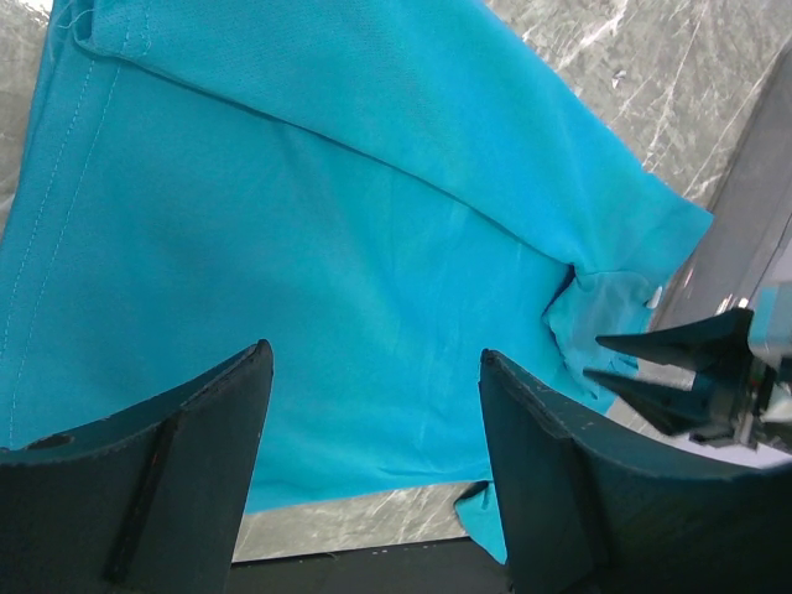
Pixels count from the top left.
What advance is still needed to bring the fingertips level with the fabric at (361, 185)? Approx. 13.4 centimeters
How far to the left or right of where the gripper is pointing is the fabric at (361, 185)? 1.3 centimeters left
